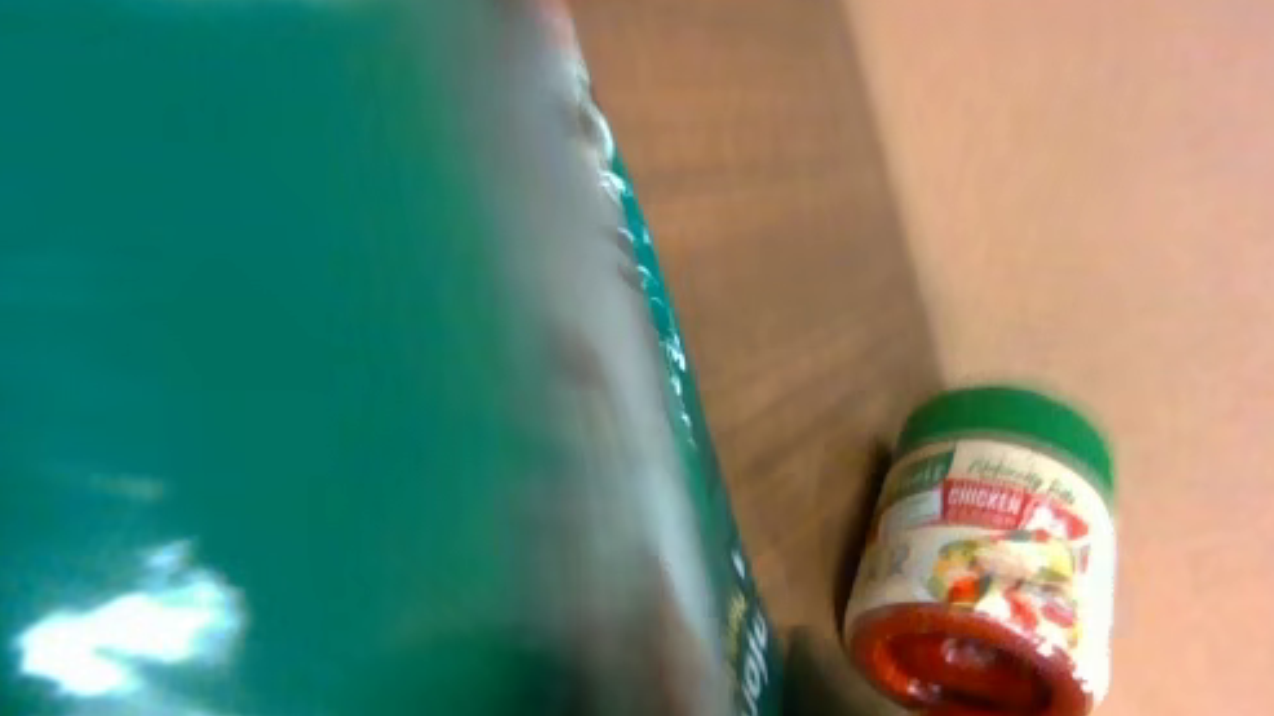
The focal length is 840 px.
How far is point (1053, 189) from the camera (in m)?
0.317
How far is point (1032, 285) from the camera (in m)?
0.331
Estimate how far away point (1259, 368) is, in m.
0.302
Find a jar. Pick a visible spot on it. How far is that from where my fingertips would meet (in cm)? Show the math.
Where the fingertips would meet: pixel (649, 664), depth ≈ 9.5 cm
Jar: pixel (978, 621), depth ≈ 20.7 cm
Ahead = object depth − fingertip depth = 20.7 − 9.5 = 11.2 cm
Right of the fingertips ≈ 8.1 cm
Down from the fingertips ≈ 3.1 cm
Total distance = √(ahead² + right² + down²) = √(11.2² + 8.1² + 3.1²) = 14.2 cm
